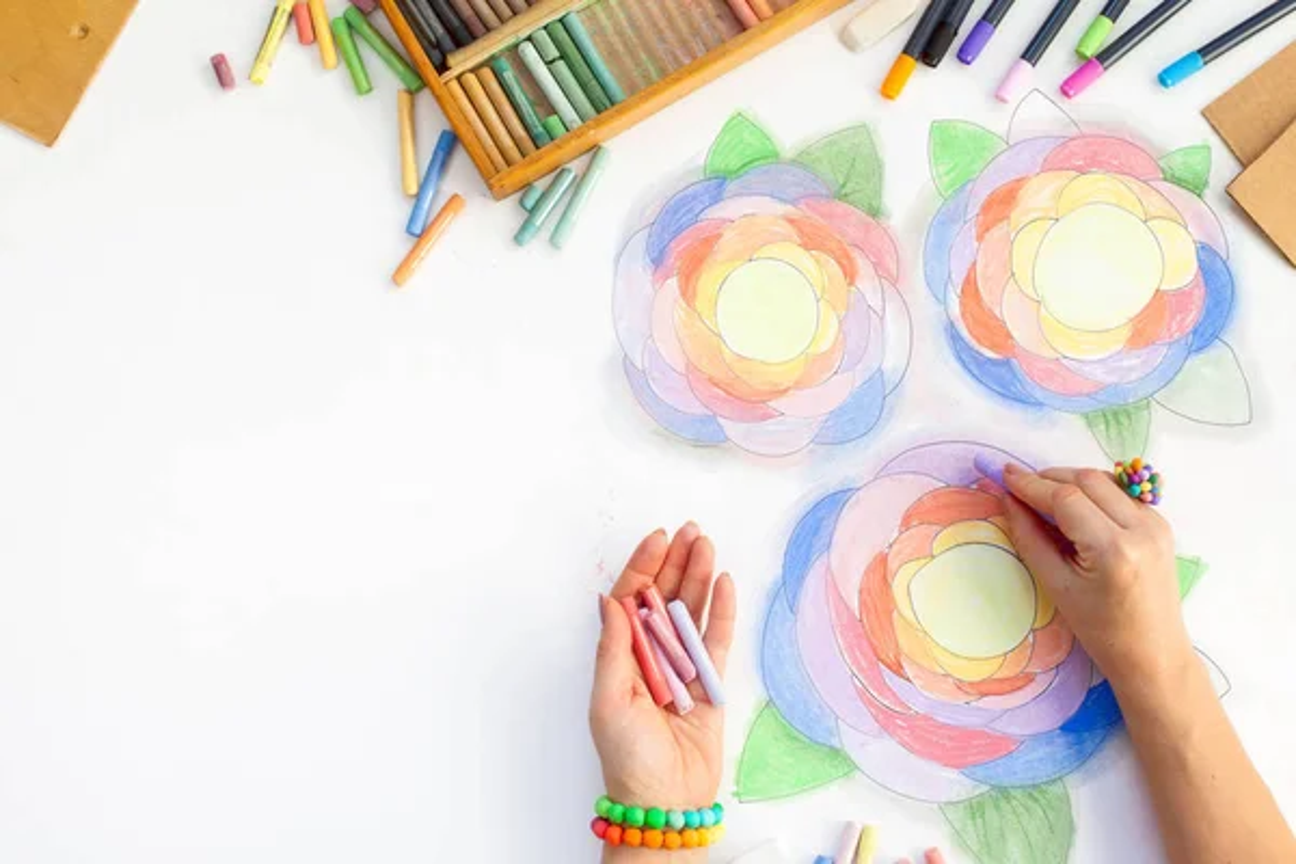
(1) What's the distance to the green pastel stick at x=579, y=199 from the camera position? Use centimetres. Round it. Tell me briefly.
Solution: Somewhere near 103 centimeters.
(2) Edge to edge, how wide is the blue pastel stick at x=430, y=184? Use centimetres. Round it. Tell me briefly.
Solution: Probably around 1 centimeter.
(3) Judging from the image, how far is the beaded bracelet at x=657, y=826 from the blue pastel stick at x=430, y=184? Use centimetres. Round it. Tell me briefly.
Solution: Around 38 centimeters.
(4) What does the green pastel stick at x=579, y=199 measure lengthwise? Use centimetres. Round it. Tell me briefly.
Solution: Probably 6 centimeters.
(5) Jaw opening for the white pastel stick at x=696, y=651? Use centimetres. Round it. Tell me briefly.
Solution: Probably around 1 centimeter.
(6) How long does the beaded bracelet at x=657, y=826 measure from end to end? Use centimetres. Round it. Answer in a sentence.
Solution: My estimate is 7 centimeters.
